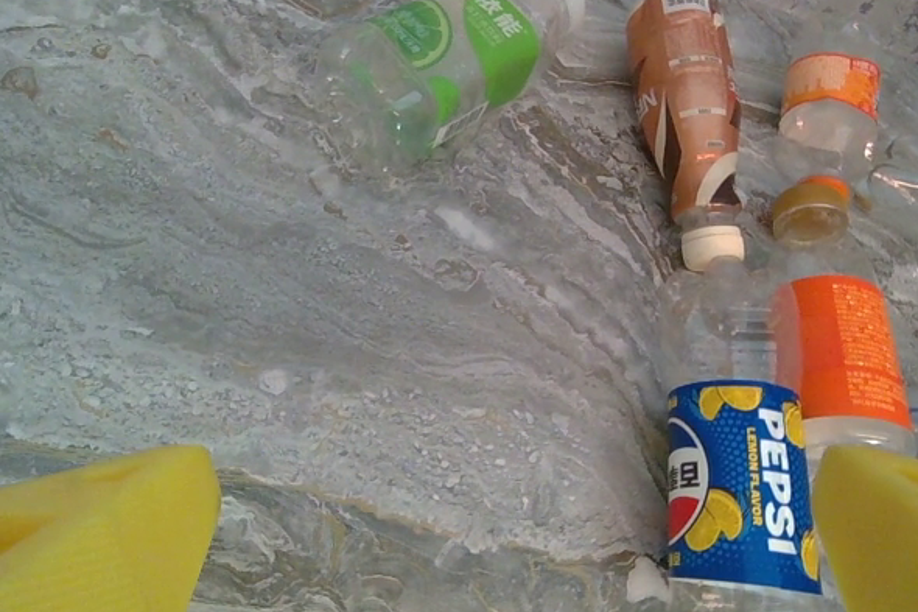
Q: Which of the two gets the larger horizontal pixel coordinate, the green-label bottle near (444, 50) or the blue Pepsi bottle near (746, 502)?
A: The blue Pepsi bottle.
Q: To widen the gap between the blue Pepsi bottle near (746, 502) and the green-label bottle near (444, 50) by nudging only the green-label bottle near (444, 50), which side of the green-label bottle near (444, 50) do you touch, right or left, in the camera's view?
A: Right.
